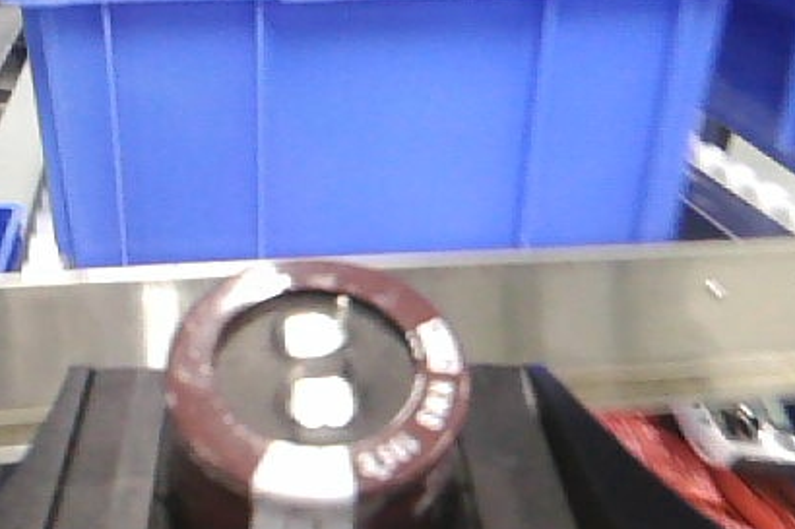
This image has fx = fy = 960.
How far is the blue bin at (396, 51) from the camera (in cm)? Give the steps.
Physical size: about 32.6 cm
Edges: (33, 67), (717, 38)
Size in pixels = sqrt((717 - 33)^2 + (67 - 38)^2) = 685 px
Depth = focal length * physical size / size in pixels = 960 * 32.6 / 685 = 45.7 cm
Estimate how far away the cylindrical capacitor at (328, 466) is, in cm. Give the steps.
Physical size: about 2.5 cm
Edges: (173, 466), (450, 466)
Size in pixels = 450 - 173 = 277 px
Depth = focal length * physical size / size in pixels = 960 * 2.5 / 277 = 8.7 cm
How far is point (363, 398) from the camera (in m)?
0.089
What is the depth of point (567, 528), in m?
0.086
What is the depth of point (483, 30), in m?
0.448
